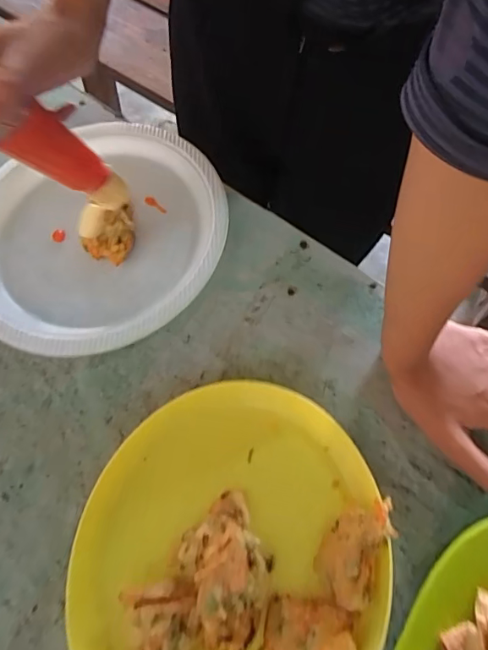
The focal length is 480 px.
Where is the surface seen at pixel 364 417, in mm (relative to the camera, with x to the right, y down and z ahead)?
(89, 54, 375)

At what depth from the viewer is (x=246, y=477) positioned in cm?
36.7

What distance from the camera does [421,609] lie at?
326mm

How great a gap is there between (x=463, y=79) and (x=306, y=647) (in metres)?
0.308

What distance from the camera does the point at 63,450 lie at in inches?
15.03

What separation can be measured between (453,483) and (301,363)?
12.6 centimetres

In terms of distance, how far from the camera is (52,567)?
0.366 metres

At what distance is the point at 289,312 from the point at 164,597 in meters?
0.183

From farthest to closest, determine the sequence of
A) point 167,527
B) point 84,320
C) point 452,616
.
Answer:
1. point 84,320
2. point 167,527
3. point 452,616

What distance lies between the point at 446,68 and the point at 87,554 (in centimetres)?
33.3

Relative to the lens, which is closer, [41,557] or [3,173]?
[41,557]

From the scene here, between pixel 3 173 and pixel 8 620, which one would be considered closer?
pixel 8 620

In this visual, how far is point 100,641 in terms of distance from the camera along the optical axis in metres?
0.342

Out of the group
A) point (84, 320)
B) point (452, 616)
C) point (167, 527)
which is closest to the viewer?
point (452, 616)

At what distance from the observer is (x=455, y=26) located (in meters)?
0.129

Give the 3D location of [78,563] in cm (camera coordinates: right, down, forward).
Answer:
(-9.0, 12.0, 34.8)

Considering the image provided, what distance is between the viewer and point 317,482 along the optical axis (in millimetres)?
361

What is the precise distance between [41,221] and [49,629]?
0.274 meters

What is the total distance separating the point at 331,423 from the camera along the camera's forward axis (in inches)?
14.23

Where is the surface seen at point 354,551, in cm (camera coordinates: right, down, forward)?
(6.8, 11.7, 32.8)

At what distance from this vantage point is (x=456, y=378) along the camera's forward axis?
347 millimetres

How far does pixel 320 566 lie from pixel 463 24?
12.32 inches
